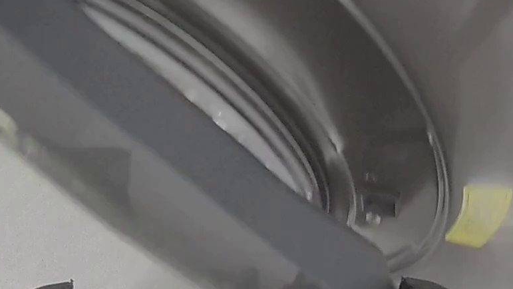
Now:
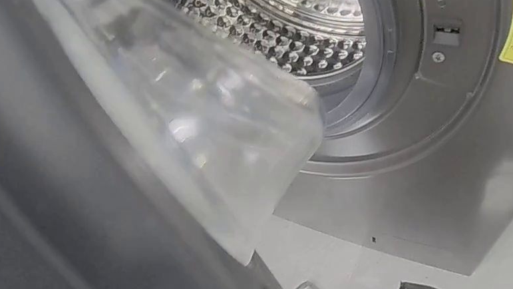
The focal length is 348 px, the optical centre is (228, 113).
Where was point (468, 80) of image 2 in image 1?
[409, 250]
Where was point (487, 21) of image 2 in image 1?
[428, 214]
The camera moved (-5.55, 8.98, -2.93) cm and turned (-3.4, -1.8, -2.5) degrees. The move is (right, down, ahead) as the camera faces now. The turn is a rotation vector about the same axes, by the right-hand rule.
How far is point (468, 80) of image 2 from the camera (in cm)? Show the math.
In image 1: (409, 250)
Lens distortion: too large to triangulate
Depth by eye ≈ 19.7 cm
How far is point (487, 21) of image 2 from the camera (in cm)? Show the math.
In image 1: (428, 214)
Lens distortion: too large to triangulate
Depth by eye ≈ 16.2 cm
